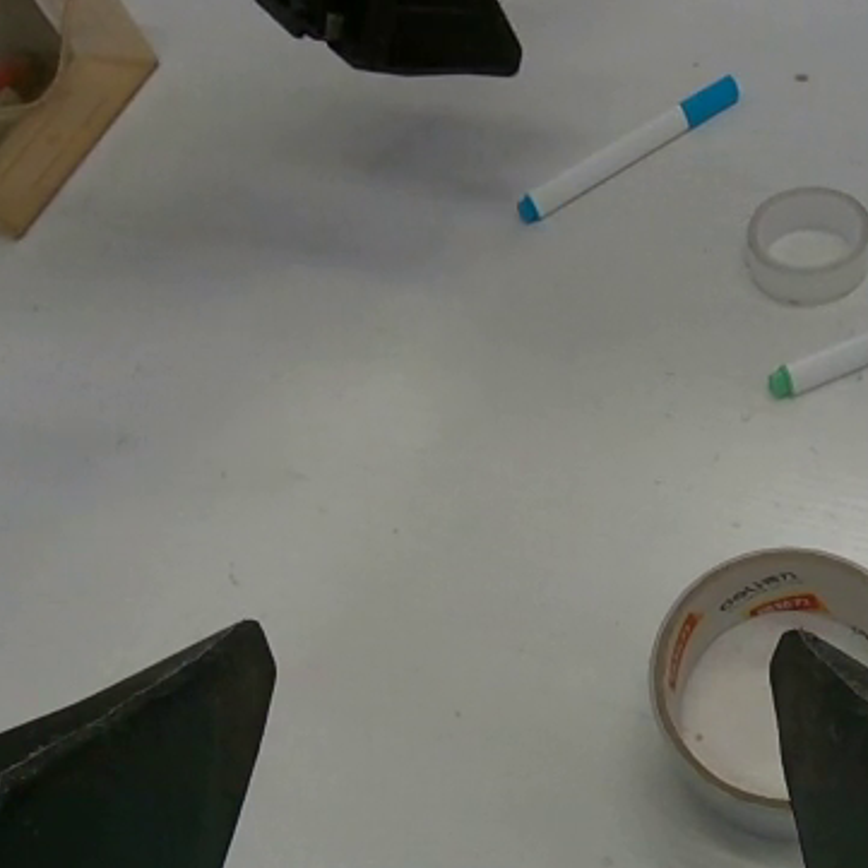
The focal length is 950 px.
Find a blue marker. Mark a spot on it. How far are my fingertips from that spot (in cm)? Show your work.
Where the fingertips would meet: at (518, 653), depth ≈ 14.9 cm
Blue marker: at (720, 94), depth ≈ 45.3 cm
Forward = object depth - fingertip depth = 45.3 - 14.9 = 30.4 cm
Right of the fingertips ≈ 8.5 cm
Down from the fingertips ≈ -23.6 cm
Total distance = √(forward² + right² + down²) = √(30.4² + 8.5² + (-23.6)²) = 39.4 cm
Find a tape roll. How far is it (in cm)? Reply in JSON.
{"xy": [811, 592], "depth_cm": 32.0}
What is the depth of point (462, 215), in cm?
46.9
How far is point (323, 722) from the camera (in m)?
0.36
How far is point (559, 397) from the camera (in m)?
0.41
